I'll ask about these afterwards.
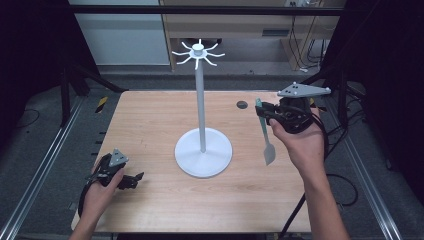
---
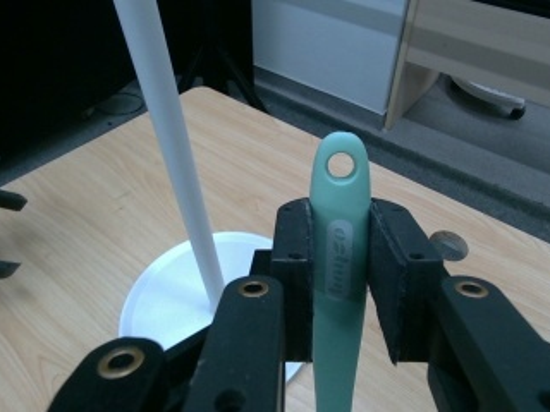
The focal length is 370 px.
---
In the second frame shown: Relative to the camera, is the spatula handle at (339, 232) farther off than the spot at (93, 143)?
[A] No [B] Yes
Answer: A
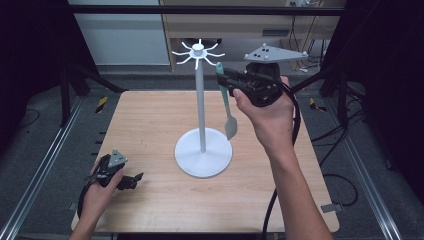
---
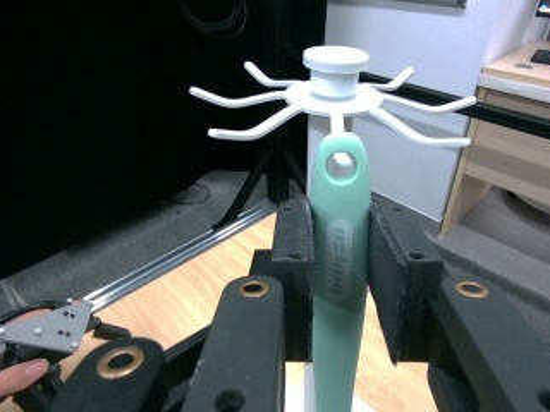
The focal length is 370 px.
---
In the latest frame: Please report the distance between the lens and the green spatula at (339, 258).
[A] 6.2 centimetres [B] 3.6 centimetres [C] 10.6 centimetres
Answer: C
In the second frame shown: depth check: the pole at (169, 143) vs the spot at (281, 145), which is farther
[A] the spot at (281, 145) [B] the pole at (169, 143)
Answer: A
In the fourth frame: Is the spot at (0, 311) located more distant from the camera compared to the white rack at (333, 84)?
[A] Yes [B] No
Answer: A
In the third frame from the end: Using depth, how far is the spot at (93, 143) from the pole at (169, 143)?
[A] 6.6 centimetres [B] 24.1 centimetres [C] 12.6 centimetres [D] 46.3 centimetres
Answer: D
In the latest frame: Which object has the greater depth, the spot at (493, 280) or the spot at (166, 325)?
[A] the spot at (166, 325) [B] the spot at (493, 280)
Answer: B
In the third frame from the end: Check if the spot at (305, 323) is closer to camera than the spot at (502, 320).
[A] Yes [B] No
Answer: B
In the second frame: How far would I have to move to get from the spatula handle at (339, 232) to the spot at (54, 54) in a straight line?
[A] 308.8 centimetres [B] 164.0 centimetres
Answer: B
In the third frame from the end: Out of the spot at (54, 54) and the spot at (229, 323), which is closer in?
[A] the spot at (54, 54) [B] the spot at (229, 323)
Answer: B
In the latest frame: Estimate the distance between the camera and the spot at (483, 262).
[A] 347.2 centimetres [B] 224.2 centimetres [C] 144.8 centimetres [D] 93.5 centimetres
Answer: C
